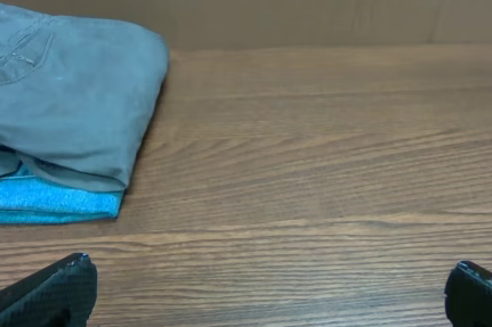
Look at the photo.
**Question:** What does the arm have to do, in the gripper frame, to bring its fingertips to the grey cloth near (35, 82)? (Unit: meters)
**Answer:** left: 0.215 / down: 0.024 / forward: 0.253

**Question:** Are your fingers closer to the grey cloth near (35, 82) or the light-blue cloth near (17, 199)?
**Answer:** light-blue cloth

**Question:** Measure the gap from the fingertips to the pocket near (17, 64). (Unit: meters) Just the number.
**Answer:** 0.362

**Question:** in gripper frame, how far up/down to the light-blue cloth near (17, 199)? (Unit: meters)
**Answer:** down: 0.094

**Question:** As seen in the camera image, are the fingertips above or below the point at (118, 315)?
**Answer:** above

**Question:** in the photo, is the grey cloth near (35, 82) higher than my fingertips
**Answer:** yes

